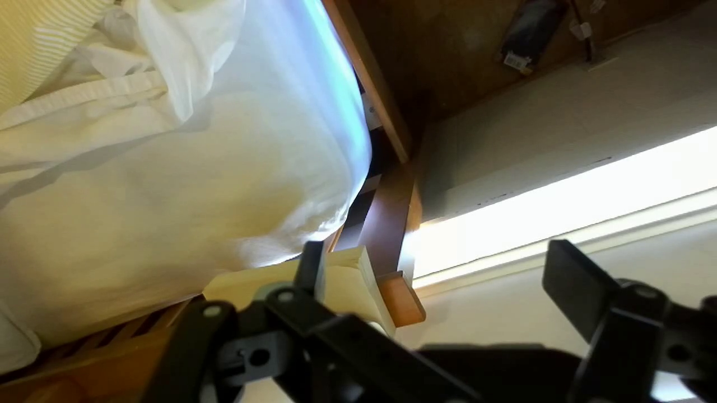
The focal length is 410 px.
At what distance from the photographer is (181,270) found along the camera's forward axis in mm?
645

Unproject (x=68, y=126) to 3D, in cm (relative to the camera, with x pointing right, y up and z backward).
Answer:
(-37.6, 10.0, -52.8)

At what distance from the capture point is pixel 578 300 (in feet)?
0.450

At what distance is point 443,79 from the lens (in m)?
1.255

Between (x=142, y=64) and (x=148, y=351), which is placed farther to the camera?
(x=148, y=351)

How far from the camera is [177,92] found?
48.8 centimetres

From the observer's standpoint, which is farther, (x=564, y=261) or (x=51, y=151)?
(x=51, y=151)

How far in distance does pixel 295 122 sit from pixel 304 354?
49.2 centimetres

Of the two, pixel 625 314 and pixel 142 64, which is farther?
pixel 142 64

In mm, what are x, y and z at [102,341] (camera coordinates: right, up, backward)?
(-472, -251, -751)

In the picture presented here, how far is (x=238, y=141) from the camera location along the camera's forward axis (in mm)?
552

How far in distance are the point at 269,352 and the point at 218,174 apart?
0.492m

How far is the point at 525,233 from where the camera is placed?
0.612 metres

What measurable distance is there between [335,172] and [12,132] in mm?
424

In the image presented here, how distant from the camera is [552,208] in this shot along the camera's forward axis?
25.05 inches

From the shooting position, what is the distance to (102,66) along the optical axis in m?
0.491

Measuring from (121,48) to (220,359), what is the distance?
0.510m
